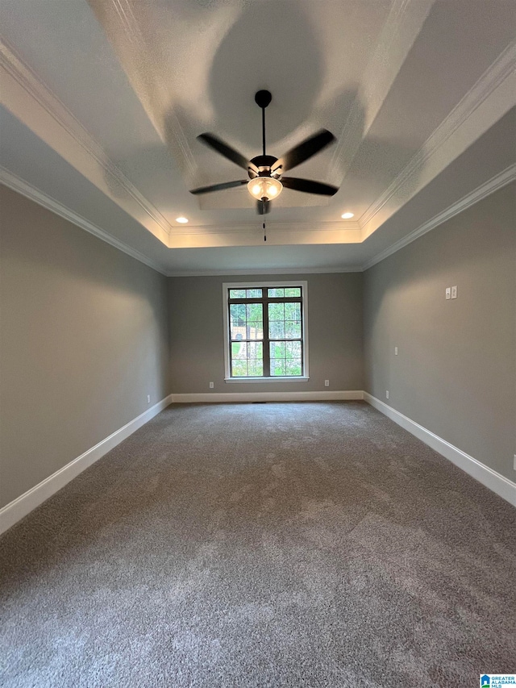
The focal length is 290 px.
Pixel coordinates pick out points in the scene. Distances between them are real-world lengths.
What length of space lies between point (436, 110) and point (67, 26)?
205 cm

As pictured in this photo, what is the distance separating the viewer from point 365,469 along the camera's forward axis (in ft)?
9.04

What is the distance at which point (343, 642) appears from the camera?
1.22 m

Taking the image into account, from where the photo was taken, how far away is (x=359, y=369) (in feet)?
18.0

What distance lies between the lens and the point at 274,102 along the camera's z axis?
2053 mm

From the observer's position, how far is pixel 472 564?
1.60m

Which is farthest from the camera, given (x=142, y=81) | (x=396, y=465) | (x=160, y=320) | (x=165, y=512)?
(x=160, y=320)

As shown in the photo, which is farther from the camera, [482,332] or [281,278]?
[281,278]

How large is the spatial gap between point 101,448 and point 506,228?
4.22 metres

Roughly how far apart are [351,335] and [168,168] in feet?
13.6

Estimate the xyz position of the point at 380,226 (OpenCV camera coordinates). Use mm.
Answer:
(1410, -1349, 3336)

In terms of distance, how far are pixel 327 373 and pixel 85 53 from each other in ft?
16.6

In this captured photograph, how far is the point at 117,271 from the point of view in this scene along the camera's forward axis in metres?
3.62

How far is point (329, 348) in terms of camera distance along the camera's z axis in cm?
552

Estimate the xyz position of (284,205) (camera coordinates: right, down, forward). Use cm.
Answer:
(31, -162, 340)

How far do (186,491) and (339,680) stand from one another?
5.30 ft

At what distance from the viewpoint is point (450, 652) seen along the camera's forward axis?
46.0 inches

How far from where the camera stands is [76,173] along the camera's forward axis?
2.07m

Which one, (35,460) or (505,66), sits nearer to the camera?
(505,66)

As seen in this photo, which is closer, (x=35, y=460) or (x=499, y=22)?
(x=499, y=22)

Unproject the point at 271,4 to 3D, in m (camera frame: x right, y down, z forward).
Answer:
(0.07, -1.69, 1.45)

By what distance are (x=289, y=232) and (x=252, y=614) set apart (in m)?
3.86

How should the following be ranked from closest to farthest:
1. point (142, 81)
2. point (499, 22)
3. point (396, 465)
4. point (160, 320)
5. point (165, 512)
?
point (499, 22) < point (142, 81) < point (165, 512) < point (396, 465) < point (160, 320)
